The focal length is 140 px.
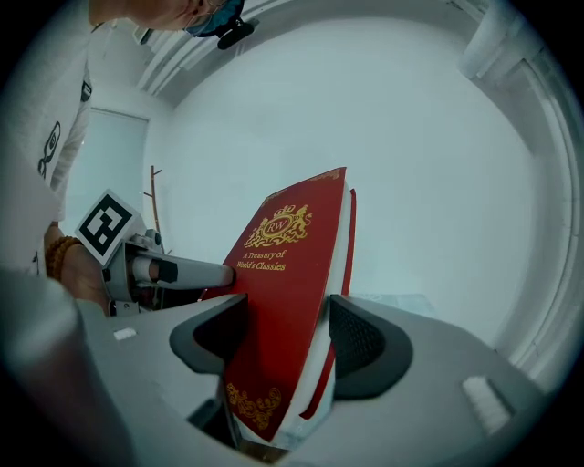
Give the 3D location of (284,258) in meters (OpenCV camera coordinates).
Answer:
(-0.005, 0.023, 0.113)

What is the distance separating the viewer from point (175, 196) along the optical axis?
1.154m

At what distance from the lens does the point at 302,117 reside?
0.601m

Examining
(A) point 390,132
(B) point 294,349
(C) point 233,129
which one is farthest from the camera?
(C) point 233,129

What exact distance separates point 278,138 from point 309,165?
24.5cm

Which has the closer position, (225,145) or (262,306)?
(262,306)

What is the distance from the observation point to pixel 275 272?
10.9 cm

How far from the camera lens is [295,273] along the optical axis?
101mm

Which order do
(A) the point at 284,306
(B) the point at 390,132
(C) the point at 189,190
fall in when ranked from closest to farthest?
(A) the point at 284,306
(B) the point at 390,132
(C) the point at 189,190

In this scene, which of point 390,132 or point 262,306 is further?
point 390,132

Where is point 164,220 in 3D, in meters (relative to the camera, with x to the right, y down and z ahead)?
(-1.413, -0.114, 1.248)

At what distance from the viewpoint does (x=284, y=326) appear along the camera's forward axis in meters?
0.079

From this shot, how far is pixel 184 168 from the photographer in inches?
40.82

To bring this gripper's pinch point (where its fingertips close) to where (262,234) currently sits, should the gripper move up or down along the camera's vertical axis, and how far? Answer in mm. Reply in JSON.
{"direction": "up", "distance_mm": 48}

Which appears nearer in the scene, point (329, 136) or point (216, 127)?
point (329, 136)

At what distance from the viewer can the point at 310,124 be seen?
0.594 m

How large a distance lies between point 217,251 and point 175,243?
77.4cm

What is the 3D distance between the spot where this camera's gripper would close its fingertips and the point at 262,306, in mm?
18

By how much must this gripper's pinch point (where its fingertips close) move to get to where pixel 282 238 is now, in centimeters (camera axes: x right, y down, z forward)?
(0.0, -4.6, 2.0)

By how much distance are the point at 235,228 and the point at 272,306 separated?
0.853 m

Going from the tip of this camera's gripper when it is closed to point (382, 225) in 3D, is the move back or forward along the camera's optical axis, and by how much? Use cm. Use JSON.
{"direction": "forward", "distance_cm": 44.3}

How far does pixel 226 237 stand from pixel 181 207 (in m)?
0.698

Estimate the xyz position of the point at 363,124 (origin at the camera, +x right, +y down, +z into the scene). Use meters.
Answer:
(0.341, -0.491, 0.503)

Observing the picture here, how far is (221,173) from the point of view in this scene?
0.859 m

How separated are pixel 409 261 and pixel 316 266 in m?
0.690

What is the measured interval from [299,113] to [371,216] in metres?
0.639

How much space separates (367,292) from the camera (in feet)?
2.015
